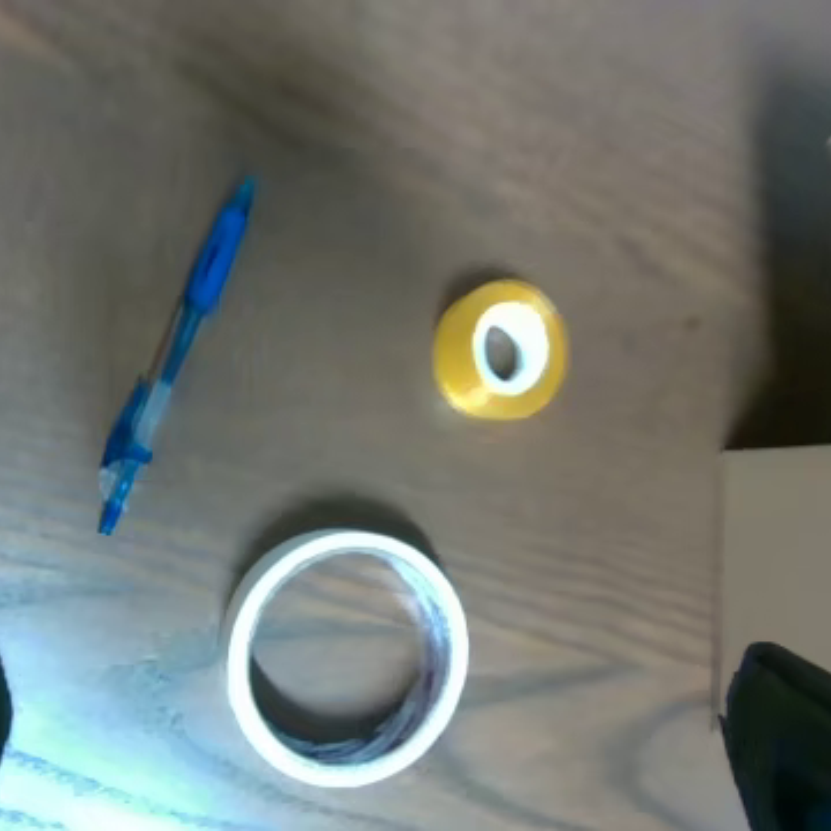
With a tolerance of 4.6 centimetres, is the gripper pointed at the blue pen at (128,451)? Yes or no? no
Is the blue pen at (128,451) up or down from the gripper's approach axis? down
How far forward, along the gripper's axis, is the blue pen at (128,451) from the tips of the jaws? 6.4 inches
